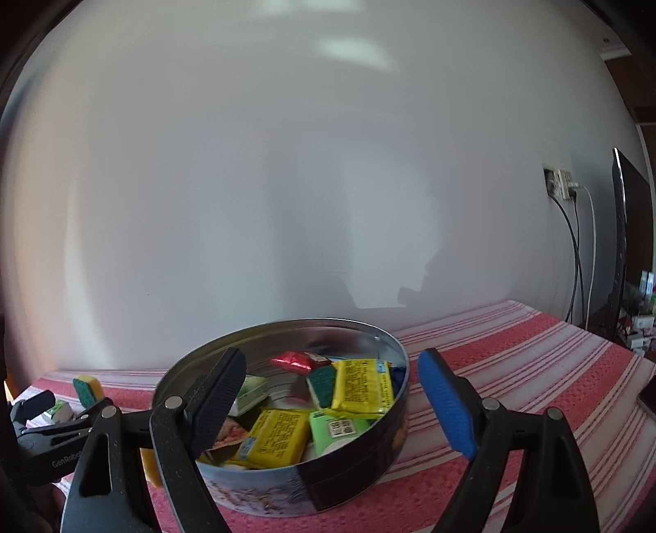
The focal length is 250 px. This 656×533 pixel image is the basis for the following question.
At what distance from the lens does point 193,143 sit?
0.303 m

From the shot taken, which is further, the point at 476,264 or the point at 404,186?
the point at 476,264

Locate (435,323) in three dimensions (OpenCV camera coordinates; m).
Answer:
(0.185, 0.072, 0.410)

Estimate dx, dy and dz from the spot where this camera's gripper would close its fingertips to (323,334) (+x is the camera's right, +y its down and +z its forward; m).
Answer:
(-0.009, 0.034, 0.207)

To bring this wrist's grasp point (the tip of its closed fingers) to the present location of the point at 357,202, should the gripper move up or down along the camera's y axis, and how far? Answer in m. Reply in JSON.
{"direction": "up", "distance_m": 0.155}

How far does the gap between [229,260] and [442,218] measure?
1.136 ft

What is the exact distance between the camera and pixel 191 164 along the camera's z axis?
12.25 inches

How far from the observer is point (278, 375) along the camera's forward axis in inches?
12.34

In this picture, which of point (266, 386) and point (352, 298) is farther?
point (352, 298)

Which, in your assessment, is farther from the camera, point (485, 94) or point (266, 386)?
point (485, 94)

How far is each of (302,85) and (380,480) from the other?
490 mm

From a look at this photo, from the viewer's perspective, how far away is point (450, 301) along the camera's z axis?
42.0 cm

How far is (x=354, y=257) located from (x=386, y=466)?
0.288 meters

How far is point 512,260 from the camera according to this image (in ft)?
1.399

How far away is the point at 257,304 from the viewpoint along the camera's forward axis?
1.223ft

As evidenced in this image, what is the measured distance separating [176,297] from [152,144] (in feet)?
0.857

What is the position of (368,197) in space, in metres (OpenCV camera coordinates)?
(0.058, -0.127, 0.360)

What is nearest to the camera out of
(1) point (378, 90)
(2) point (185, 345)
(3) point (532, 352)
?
(3) point (532, 352)

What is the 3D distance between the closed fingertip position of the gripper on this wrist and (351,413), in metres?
0.090

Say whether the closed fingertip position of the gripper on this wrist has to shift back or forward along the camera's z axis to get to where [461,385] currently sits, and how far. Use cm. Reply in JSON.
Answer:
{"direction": "back", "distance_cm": 5.2}

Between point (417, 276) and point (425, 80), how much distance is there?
0.359 m

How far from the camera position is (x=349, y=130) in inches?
13.04

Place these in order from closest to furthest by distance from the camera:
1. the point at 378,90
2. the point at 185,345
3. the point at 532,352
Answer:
the point at 532,352 → the point at 378,90 → the point at 185,345

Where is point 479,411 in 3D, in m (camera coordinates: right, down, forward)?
(0.048, 0.041, 0.063)

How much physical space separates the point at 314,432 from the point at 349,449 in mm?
68

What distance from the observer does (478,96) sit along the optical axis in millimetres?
333

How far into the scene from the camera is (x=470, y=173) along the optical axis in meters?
0.372
